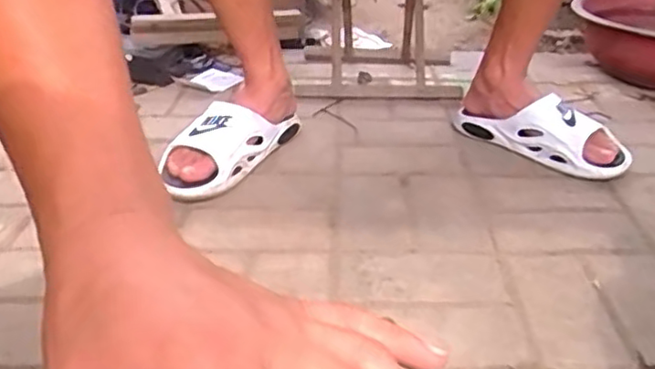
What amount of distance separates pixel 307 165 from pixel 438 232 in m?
0.259

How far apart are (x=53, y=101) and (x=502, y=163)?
2.551 feet

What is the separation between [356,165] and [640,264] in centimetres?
42.9

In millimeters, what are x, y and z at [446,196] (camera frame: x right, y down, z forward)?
(166, 17, 892)

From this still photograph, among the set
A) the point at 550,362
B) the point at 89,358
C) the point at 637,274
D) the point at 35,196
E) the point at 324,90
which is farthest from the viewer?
the point at 324,90

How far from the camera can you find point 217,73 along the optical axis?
4.287 feet

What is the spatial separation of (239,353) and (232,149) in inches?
28.89

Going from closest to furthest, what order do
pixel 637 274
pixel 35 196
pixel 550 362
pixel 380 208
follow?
pixel 35 196 → pixel 550 362 → pixel 637 274 → pixel 380 208

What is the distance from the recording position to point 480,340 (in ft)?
2.088

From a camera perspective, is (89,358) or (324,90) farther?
(324,90)

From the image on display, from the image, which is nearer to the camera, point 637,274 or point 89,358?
point 89,358

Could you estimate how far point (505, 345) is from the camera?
2.059ft

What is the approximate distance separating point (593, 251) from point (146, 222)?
2.065 ft

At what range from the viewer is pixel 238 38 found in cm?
91.3

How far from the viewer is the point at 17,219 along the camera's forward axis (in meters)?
0.852

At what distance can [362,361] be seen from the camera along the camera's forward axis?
0.215 metres

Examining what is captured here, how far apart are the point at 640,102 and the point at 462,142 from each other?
32.7 centimetres

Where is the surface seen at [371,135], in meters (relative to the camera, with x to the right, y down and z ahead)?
(0.074, -0.082, 1.077)

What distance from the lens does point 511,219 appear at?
81.3cm

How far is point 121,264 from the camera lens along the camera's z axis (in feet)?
0.736

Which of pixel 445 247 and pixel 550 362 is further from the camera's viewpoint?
pixel 445 247

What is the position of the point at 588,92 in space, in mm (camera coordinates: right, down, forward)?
(468, -164, 1121)

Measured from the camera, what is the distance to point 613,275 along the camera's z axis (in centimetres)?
70.8
